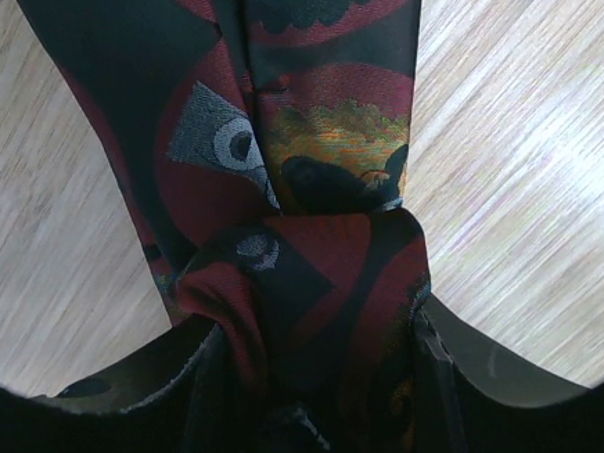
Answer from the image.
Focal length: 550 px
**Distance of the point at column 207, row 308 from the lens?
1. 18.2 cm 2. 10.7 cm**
2. 10.7 cm

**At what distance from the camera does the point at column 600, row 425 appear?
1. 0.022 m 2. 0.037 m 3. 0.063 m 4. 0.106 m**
2. 0.037 m

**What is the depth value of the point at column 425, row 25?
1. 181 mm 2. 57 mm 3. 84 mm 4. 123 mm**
4. 123 mm

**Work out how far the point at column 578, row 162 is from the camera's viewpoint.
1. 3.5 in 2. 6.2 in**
2. 6.2 in

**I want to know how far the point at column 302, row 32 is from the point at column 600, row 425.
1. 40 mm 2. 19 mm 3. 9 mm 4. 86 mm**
4. 86 mm

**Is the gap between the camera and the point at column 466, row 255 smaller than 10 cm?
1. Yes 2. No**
2. No

